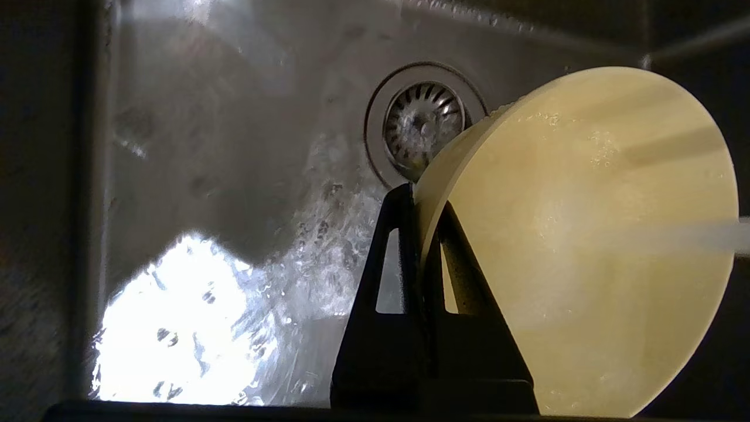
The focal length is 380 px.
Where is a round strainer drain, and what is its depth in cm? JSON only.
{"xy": [423, 123], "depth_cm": 31.0}
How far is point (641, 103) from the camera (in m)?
0.129
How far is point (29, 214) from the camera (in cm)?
18.3
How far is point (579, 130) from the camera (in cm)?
15.3
